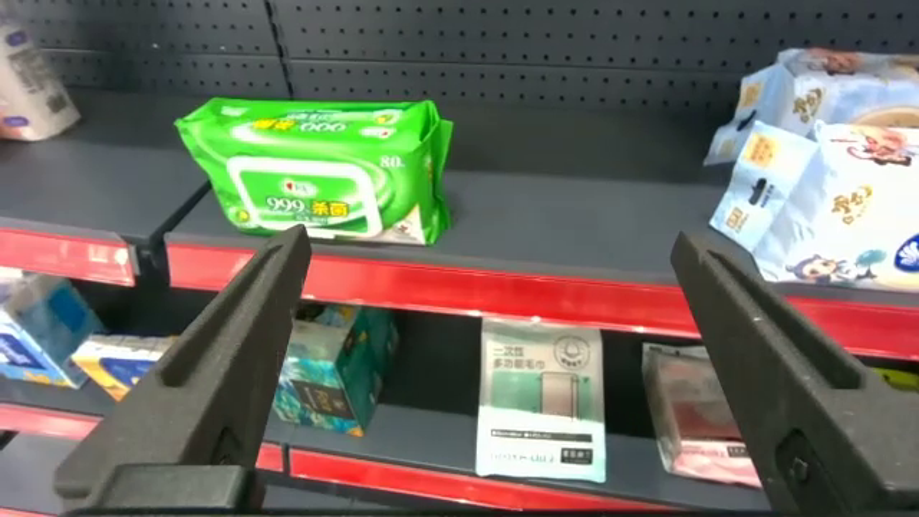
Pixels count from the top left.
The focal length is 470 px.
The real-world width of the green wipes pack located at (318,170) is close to 10.9 cm.
